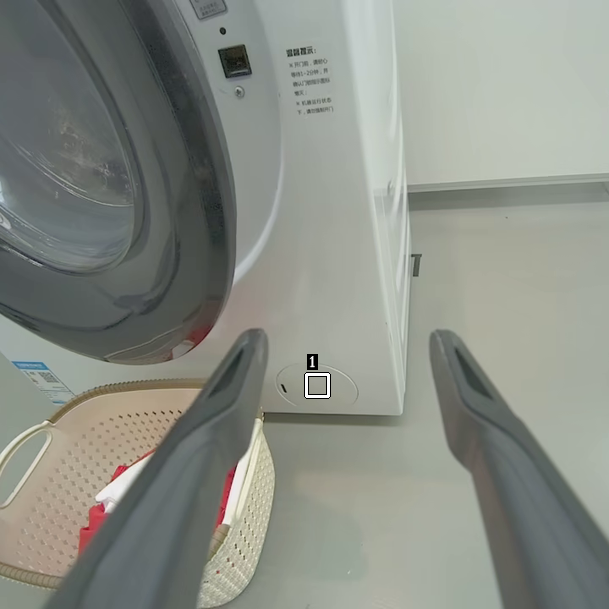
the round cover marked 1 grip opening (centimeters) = 11
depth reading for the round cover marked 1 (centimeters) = 54
